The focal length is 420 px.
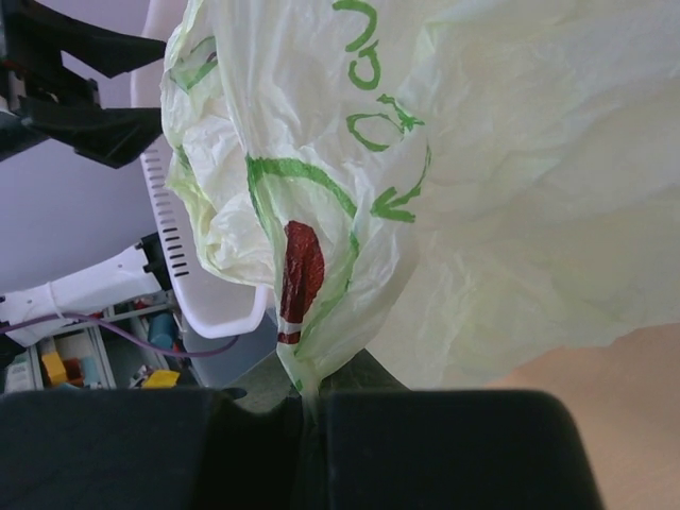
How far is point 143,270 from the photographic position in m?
0.592

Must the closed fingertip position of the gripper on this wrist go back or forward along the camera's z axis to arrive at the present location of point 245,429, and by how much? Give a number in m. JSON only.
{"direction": "back", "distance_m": 0.107}

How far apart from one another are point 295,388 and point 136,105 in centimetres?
55.9

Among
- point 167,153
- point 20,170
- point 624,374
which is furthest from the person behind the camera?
point 20,170

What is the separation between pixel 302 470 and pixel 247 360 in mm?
780

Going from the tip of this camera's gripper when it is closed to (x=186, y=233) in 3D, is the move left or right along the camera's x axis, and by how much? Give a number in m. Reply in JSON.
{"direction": "left", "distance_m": 0.196}

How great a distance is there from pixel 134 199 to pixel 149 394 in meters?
0.944

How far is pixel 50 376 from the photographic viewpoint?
2.234 m

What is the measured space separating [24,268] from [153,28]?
2.054 ft

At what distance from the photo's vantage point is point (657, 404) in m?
0.248

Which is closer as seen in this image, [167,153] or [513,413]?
[513,413]

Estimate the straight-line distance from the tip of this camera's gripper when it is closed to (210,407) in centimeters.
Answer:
11.6

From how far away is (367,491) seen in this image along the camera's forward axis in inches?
1.15

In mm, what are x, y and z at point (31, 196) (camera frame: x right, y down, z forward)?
(-567, -113, 756)

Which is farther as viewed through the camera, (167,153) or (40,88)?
(167,153)

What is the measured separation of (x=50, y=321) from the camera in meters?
0.565

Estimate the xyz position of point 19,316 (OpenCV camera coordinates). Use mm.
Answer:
(-425, 77, 547)

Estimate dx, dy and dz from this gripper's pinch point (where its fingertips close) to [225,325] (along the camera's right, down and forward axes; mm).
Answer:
(-117, 52, 292)

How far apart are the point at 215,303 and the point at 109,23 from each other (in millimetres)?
513

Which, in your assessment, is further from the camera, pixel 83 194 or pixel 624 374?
pixel 83 194

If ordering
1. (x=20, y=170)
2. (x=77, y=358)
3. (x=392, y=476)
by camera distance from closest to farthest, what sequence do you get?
1. (x=392, y=476)
2. (x=20, y=170)
3. (x=77, y=358)

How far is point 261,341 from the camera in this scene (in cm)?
72.8

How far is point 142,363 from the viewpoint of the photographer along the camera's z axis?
7.754 feet

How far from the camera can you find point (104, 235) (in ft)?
2.887

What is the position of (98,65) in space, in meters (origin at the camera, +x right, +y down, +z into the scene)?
(-0.239, -0.189, 0.407)

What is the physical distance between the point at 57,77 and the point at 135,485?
44.2 cm

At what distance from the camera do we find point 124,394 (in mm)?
34
